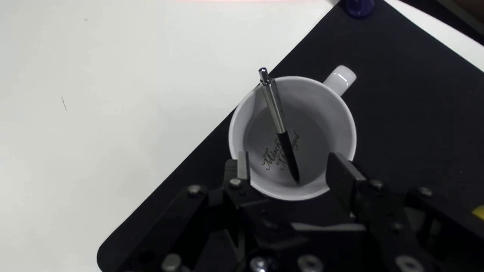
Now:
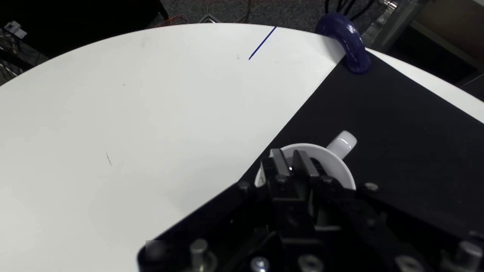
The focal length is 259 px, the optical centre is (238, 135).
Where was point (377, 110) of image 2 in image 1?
[375, 60]
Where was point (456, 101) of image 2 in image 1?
[468, 54]
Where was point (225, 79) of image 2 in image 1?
[205, 18]
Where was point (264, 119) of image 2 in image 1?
[246, 65]
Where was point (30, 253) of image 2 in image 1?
out of view
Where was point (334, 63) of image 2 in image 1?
[331, 5]
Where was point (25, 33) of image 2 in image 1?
out of view
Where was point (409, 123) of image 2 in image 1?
[410, 77]
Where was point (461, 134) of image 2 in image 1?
[468, 91]
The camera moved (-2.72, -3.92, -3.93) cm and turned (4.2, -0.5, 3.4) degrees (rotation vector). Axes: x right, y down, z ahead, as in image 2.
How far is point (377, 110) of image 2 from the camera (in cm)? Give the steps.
Same point in image 1: (375, 60)
Lens distortion: small
Corrected for the turn = (375, 60) rotated by (-4.2, 0.5, -3.4) degrees = (371, 72)
Disparity in y = 72 − 110 = -38 px
Pixels from centre = 72 − 135 = -63 px
Depth = (focal length × move down − pixels from centre × move ahead) ÷ disparity = (259 × (-3.92) − (-63) × (-3.93)) ÷ (-38) = (-1015.28 − 247.59) ÷ (-38) = -1262.87 ÷ (-38) = 33.2 cm
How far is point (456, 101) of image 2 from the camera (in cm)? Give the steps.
Same point in image 1: (468, 54)
Lens distortion: small
Corrected for the turn = (468, 54) rotated by (-4.2, 0.5, -3.4) degrees = (462, 61)
Disparity in y = 61 − 101 = -40 px
Pixels from centre = 61 − 135 = -74 px
Depth = (focal length × move down − pixels from centre × move ahead) ÷ disparity = (259 × (-3.92) − (-74) × (-3.93)) ÷ (-40) = (-1015.28 − 290.82) ÷ (-40) = -1306.1 ÷ (-40) = 32.7 cm
